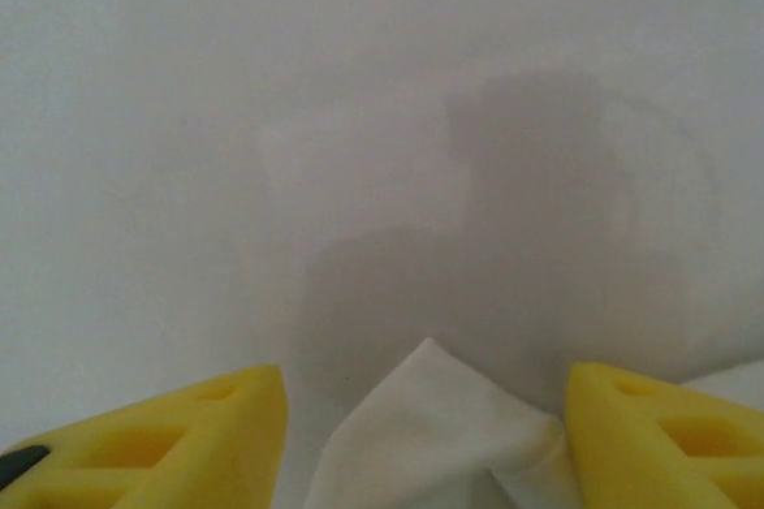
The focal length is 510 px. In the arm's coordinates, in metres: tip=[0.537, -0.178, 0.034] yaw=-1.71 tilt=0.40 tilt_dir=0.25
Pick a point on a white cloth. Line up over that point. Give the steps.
White cloth: at (418, 448)
Spot straight below the gripper: (428, 383)
Gap right in the picture ≈ -0.001 m
Gap up in the picture ≈ -0.011 m
Picture right, in the arm's axes = (cos(yaw), sin(yaw)) = (cos(-1.71), sin(-1.71)) = (-0.139, -0.990)
Picture up, in the arm's axes = (-sin(yaw), cos(yaw)) = (0.990, -0.139)
Move = gap right × picture right + gap up × picture up = -0.001 × (-0.139, -0.990) + (-0.011) × (0.990, -0.139) = (-0.011, 0.003) m
Goal = tip + move = (0.537, -0.178) + (-0.011, 0.003) = (0.526, -0.175) m
Length of the move = √((-0.011)² + 0.003²) = 0.011 m
Already lined up (within 0.02 m)? 0.011 < 0.02, so yes
